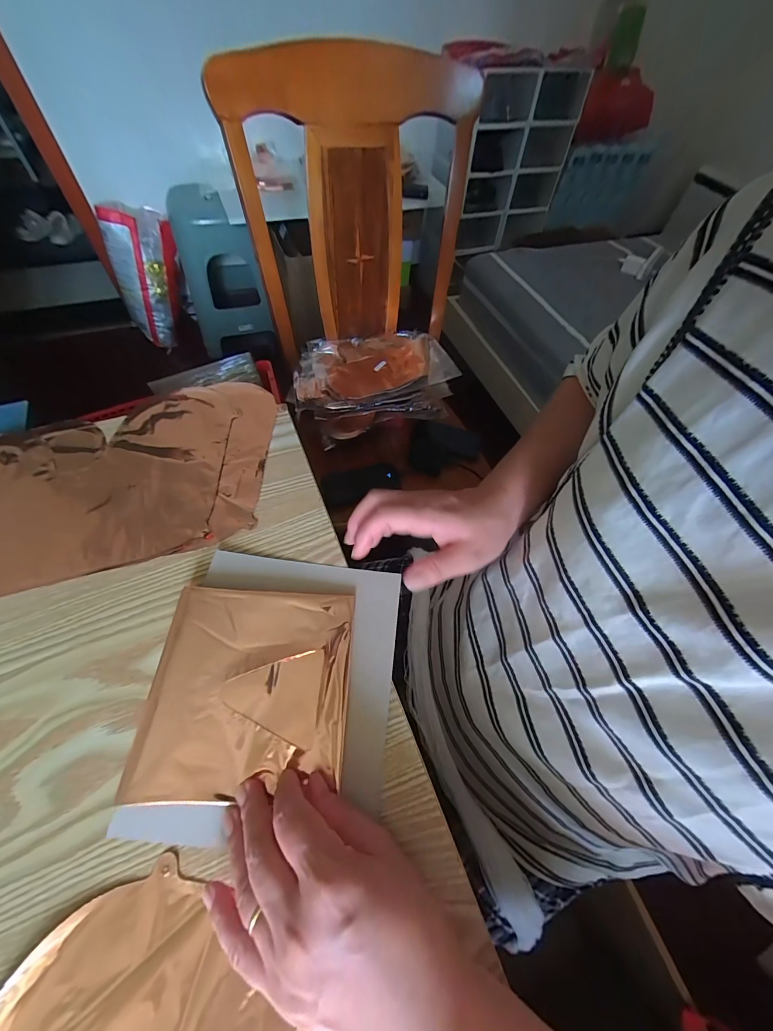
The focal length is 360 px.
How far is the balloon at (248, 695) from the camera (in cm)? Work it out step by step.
Endpoints: (137, 726), (345, 726)
True size: about 15.1 cm
Apparent size = 345 - 137 = 208 px
Distance = focal length * true size / apparent size = 360 * 15.1 / 208 = 26.1 cm
